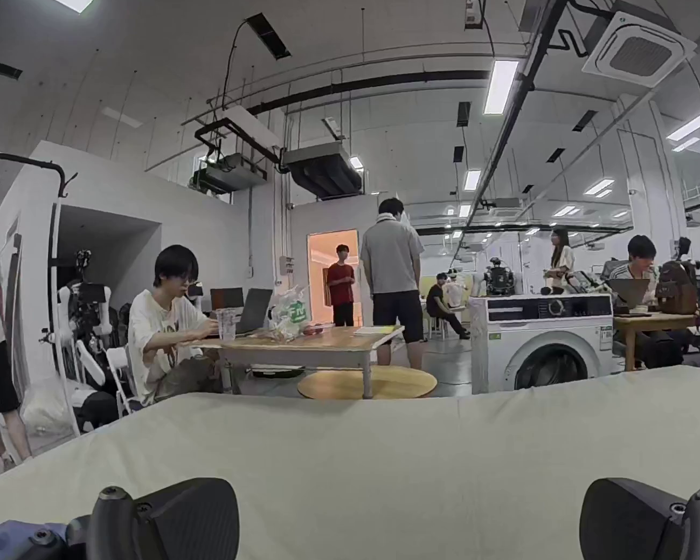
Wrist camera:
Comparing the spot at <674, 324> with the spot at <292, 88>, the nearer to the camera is the spot at <674, 324>.
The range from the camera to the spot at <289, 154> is 516 centimetres.
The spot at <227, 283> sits 559 centimetres from the camera.
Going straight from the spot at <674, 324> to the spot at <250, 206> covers 657 centimetres.
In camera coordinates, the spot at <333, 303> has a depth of 492 centimetres.
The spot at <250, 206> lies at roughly 614 centimetres from the camera.
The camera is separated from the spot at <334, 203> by 651 centimetres.
